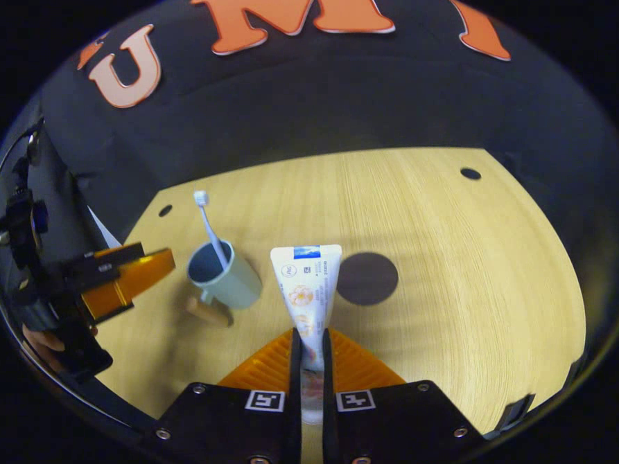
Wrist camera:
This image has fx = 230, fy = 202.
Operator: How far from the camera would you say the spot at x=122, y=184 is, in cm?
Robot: 53.3 centimetres
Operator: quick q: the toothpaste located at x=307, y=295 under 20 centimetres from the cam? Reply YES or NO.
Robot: YES
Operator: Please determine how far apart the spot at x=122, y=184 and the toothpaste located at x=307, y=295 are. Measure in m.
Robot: 0.781 metres
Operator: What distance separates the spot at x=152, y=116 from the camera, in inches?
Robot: 16.6 inches
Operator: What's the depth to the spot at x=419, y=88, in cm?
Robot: 36.4 centimetres
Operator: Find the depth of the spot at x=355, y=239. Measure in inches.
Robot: 15.2 inches
